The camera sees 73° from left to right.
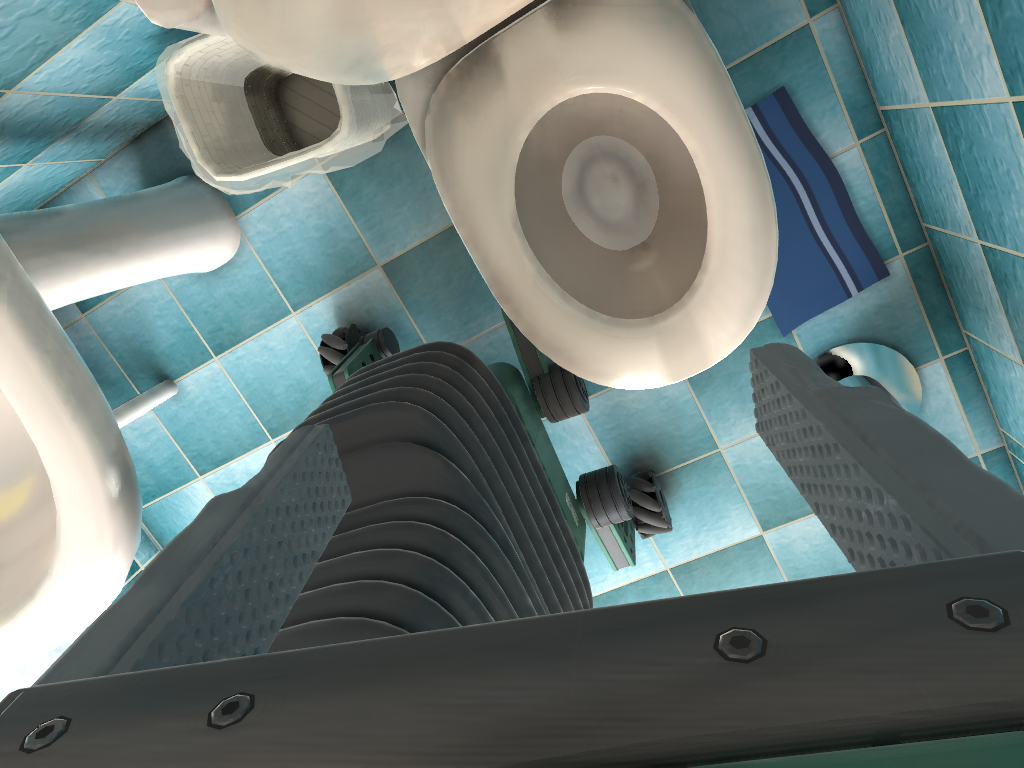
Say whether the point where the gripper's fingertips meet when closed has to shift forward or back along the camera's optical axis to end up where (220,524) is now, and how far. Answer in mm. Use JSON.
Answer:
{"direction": "back", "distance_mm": 48}

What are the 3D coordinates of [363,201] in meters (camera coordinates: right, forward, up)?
(-0.264, 1.237, 0.324)

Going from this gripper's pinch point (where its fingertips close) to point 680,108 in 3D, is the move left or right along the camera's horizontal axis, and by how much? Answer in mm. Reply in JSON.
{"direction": "right", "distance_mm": 176}

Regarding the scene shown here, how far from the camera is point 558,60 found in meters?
0.760

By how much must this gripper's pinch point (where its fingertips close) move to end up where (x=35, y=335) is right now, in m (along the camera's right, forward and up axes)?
(-0.367, 0.340, 0.048)

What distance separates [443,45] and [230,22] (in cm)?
31.4

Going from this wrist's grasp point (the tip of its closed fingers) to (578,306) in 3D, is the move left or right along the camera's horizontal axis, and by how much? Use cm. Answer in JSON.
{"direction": "right", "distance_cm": 7.4}

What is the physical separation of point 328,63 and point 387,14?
71 mm

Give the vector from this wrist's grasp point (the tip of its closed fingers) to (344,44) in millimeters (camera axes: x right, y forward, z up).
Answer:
(-148, 398, 296)

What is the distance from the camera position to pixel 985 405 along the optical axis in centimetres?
121.4

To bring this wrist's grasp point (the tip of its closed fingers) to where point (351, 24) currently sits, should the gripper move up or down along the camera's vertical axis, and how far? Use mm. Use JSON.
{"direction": "up", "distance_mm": 297}

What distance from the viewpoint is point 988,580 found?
0.065 metres

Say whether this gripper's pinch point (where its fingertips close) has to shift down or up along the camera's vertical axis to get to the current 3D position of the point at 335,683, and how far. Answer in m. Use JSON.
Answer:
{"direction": "down", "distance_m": 0.019}

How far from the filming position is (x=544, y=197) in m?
0.971

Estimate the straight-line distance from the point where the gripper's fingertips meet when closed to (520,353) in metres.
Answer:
0.851

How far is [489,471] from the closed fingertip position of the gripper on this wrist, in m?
0.596

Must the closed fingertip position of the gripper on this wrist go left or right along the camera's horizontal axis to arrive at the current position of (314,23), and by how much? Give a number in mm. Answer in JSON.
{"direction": "left", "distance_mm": 154}

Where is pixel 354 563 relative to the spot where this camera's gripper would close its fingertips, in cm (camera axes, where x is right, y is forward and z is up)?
(-13.7, 38.6, -13.6)

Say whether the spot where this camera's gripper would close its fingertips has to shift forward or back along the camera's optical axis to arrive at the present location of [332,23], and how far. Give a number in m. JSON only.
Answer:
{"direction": "forward", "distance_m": 0.347}
